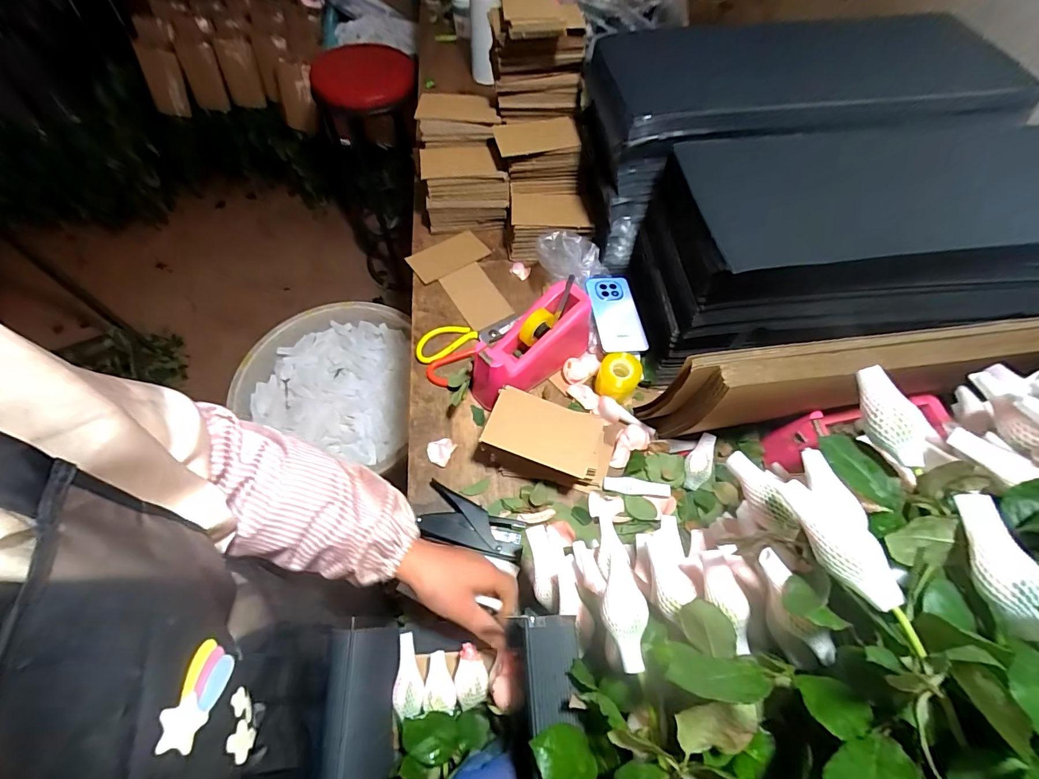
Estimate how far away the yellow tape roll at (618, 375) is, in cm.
65.5
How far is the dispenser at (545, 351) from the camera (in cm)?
65.2
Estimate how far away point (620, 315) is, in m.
0.707
